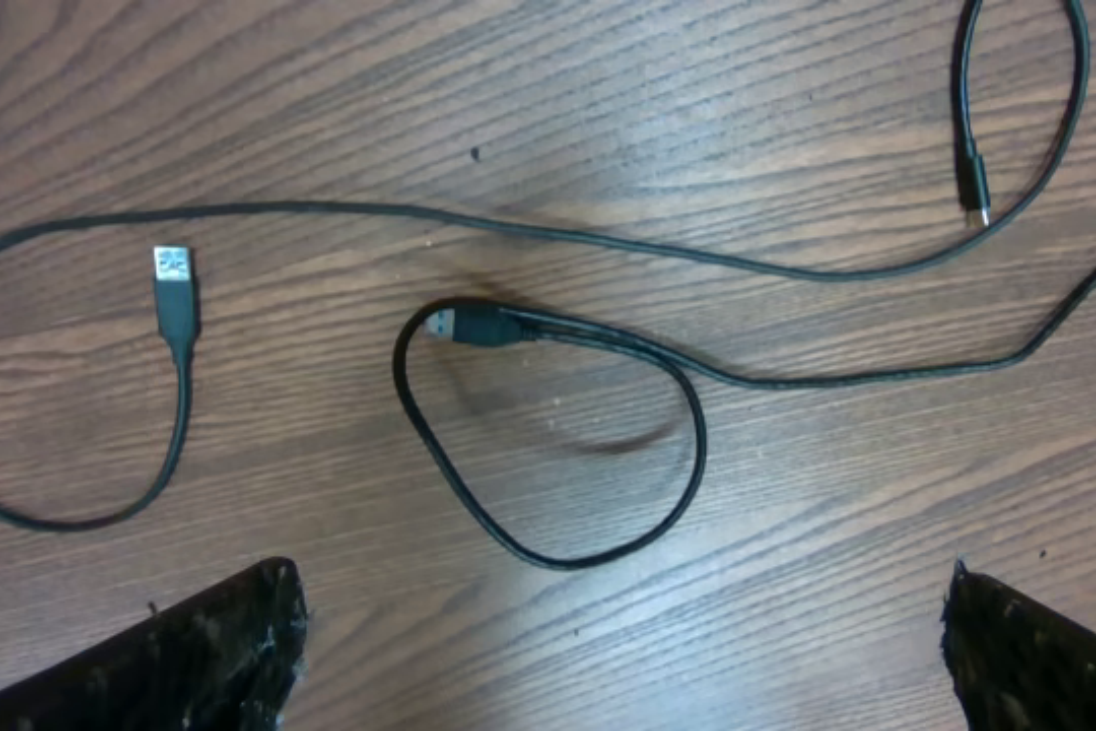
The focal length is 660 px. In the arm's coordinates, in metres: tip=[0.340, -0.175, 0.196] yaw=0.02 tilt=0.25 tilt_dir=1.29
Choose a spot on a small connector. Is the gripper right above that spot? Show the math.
Small connector: at (175, 283)
Spot straight below the gripper: (599, 343)
Error right in the image ≈ -0.174 m
Error up in the image ≈ 0.026 m
Image right, in the arm's axes = (cos(yaw), sin(yaw)) = (cos(0.02), sin(0.02)) = (1.000, 0.020)
Image up, in the arm's axes = (-sin(yaw), cos(yaw)) = (-0.020, 1.000)
Move = error right × image right + error up × image up = -0.174 × (1.000, 0.020) + 0.026 × (-0.020, 1.000) = (-0.175, 0.023) m
Goal = tip + move = (0.340, -0.175) + (-0.175, 0.023) = (0.165, -0.152) m
Length of the move = √((-0.175)² + 0.023²) = 0.177 m
Lined up (within 0.02 m)? 0.177 ≥ 0.02, so no
